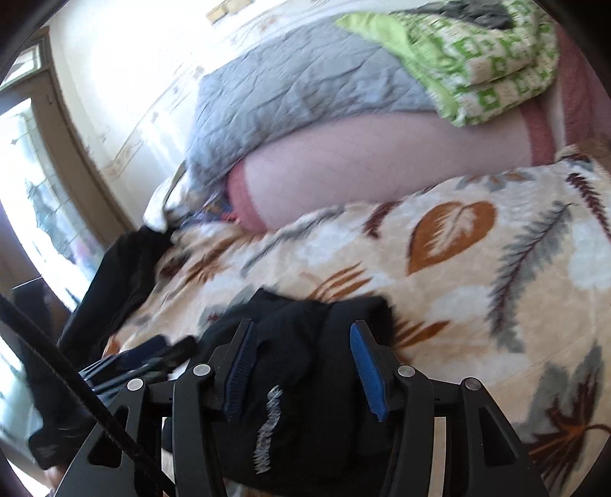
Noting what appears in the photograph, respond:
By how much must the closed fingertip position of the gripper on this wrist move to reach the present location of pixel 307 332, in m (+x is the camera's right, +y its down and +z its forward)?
(0.003, 0.017, 0.046)

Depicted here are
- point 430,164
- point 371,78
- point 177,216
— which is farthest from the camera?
point 177,216

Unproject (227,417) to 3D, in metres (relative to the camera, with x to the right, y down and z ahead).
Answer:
(-0.025, 0.050, 0.062)

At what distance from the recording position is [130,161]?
879 mm

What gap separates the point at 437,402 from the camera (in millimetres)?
62

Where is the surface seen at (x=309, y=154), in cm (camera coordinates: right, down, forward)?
(1.4, -21.5, 43.3)

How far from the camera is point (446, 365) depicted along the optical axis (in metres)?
0.148

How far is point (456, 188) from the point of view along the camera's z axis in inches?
12.71

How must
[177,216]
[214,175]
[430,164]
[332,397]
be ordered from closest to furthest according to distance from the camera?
[332,397], [430,164], [214,175], [177,216]

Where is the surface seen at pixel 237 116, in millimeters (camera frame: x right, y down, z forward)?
(-136, -310, 413)

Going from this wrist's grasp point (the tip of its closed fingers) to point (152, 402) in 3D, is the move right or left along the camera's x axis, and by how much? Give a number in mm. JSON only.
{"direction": "left", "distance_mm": 54}

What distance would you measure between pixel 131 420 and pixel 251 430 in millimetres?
110

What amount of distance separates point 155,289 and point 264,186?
393 millimetres

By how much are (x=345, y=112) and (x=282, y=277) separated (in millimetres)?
325

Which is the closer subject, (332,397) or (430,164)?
(332,397)

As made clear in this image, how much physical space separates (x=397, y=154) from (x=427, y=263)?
9.36 inches

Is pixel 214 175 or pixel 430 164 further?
pixel 214 175

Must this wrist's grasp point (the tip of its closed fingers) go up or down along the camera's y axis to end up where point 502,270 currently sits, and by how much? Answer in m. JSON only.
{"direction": "up", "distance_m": 0.029}

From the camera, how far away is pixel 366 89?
31.5cm

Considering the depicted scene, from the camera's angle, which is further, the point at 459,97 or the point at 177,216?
the point at 177,216

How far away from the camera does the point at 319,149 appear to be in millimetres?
421

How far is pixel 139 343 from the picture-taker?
331 mm

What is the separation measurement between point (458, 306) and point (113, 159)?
149.4cm

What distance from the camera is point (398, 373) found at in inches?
2.85

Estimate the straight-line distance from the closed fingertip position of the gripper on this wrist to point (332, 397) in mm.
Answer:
58

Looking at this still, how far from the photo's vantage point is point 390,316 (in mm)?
170

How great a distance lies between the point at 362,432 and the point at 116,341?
0.544m
